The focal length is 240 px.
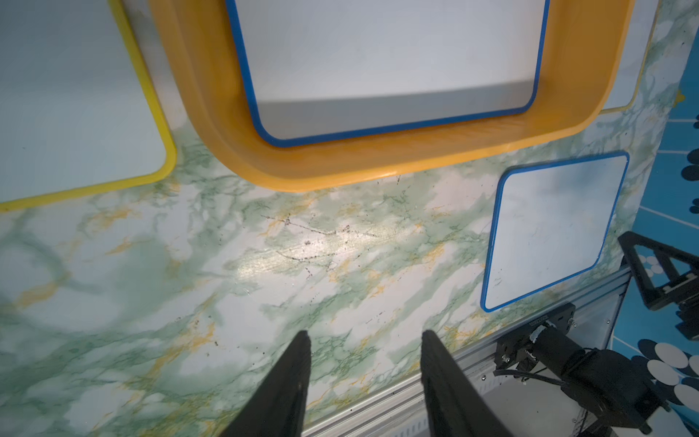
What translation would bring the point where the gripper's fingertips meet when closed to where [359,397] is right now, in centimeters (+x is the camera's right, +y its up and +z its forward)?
(-0.2, -19.5, 23.8)

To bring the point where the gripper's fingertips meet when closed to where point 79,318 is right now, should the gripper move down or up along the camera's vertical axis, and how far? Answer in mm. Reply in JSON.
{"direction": "down", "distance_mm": 30}

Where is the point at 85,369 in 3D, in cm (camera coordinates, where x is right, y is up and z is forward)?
(-22.0, -12.3, 19.5)

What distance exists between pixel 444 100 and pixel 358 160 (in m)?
0.125

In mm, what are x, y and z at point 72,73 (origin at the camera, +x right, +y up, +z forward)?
(-172, 73, 145)

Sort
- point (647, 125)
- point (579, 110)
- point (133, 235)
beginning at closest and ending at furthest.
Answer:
point (133, 235), point (579, 110), point (647, 125)

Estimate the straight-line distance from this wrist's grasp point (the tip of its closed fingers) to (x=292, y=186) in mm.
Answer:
88

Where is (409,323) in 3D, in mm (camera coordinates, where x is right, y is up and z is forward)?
(65, -149, 328)

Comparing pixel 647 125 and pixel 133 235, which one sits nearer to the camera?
pixel 133 235

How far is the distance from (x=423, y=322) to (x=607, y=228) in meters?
0.417

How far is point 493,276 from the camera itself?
1.211 ft

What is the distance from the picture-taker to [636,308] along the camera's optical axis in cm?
57.3

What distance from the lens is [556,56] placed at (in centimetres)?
27.3

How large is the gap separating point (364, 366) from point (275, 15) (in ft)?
1.175

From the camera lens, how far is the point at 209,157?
185 mm

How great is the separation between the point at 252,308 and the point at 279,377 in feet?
0.625

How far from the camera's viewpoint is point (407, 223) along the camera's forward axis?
0.278 meters

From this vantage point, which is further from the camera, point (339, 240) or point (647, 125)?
point (647, 125)

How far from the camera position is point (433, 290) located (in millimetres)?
328

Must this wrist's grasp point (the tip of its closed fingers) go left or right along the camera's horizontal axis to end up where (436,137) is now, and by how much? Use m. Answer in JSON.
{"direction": "right", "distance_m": 0.067}

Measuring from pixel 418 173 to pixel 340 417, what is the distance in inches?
12.64

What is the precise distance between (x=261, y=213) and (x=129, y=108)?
0.107 meters

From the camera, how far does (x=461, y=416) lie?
0.195 feet

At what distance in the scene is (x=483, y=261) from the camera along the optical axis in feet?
1.160

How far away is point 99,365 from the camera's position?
198 mm

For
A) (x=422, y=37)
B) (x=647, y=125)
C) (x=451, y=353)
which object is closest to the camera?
(x=422, y=37)

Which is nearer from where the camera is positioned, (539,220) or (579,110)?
(579,110)
